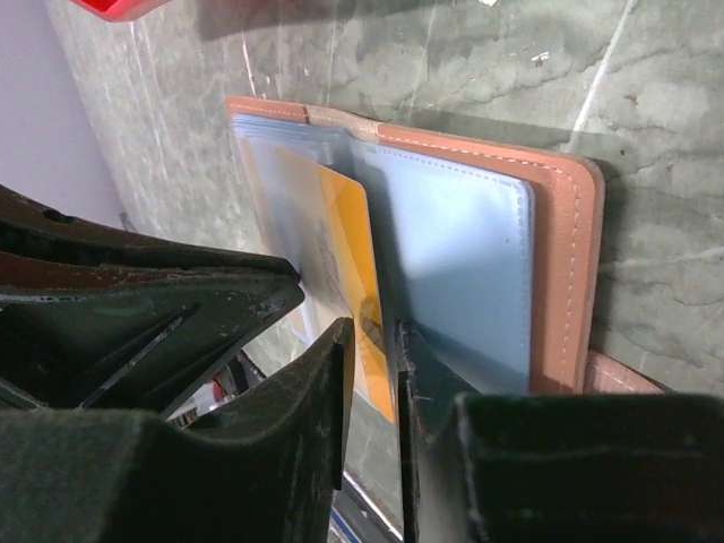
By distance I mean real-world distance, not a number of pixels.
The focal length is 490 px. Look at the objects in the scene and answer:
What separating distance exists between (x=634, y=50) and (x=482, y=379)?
0.254ft

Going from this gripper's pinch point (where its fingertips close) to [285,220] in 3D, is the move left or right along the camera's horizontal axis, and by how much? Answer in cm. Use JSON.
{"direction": "left", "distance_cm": 3.2}

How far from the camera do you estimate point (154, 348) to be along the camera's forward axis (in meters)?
0.17

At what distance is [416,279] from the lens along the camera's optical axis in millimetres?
126

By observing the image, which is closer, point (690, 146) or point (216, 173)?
point (690, 146)

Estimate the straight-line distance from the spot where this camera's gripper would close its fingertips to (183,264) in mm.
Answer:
73

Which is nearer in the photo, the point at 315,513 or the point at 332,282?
the point at 315,513

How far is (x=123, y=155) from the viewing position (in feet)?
1.62

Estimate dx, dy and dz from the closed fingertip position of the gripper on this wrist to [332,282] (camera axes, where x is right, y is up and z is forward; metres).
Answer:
(-0.014, 0.014, 0.016)

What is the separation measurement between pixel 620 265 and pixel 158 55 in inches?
10.64

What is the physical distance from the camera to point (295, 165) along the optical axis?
156 mm

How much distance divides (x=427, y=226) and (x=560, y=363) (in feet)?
0.14

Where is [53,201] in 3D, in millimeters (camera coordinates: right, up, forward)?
(-371, 84, 612)

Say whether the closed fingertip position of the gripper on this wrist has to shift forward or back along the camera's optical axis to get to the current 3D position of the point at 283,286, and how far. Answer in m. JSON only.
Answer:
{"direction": "forward", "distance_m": 0.024}

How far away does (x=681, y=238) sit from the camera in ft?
0.25

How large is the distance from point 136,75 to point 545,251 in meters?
0.33

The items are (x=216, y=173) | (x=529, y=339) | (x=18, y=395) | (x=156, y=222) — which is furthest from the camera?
(x=156, y=222)

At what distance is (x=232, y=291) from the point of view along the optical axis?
165 mm

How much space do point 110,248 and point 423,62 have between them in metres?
0.12

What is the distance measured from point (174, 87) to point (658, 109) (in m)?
0.26

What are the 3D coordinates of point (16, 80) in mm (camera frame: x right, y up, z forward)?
(-376, 208, 555)

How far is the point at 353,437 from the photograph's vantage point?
0.24 meters

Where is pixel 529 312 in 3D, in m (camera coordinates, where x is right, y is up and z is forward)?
(0.034, -0.008, 0.097)

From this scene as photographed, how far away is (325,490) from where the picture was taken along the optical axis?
0.299ft

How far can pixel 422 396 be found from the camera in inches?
3.29

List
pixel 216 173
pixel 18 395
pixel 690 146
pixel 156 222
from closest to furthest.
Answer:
1. pixel 690 146
2. pixel 18 395
3. pixel 216 173
4. pixel 156 222

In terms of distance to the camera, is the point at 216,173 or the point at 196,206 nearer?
the point at 216,173
